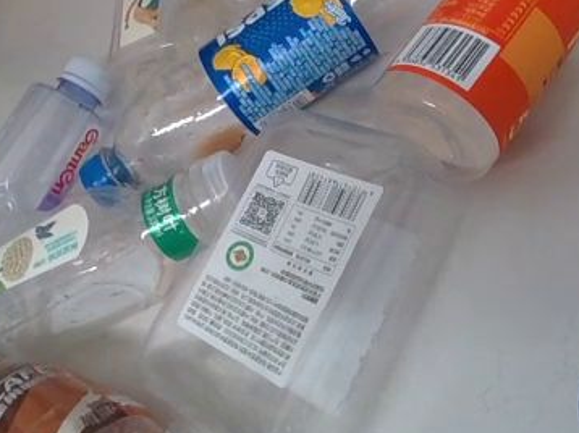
Operator: If the camera image were flipped horizontally, on which side of the white barcode label at (458,54) would the white printed label at (275,264) appear, left or right?
Robot: right
Operator: If this photo were mirrored by mistake, on which side of the white barcode label at (458,54) would the white printed label at (275,264) appear, right or left?
Robot: right
